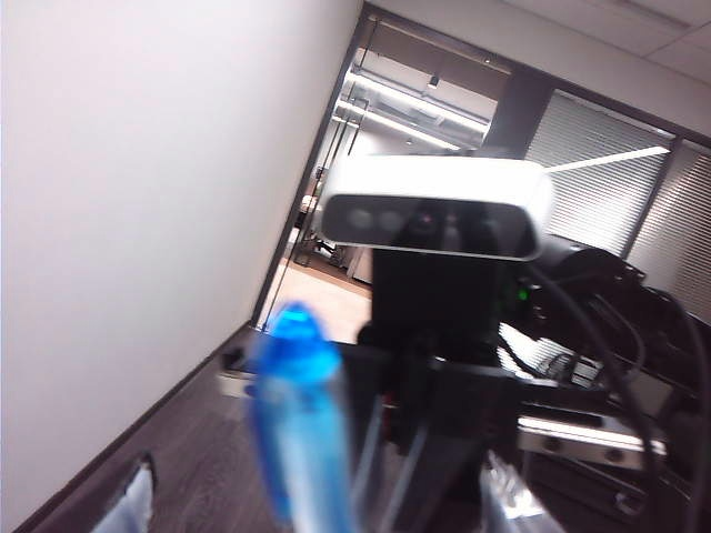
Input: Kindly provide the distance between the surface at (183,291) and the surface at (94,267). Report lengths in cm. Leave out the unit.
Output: 46.8
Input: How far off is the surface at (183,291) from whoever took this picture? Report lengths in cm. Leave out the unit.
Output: 143.8
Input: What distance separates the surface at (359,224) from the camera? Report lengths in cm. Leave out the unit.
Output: 16.7
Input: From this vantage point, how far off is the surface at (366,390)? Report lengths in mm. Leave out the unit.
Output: 184
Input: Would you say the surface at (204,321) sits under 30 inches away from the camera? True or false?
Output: False
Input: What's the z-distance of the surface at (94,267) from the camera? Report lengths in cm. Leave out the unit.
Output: 97.5
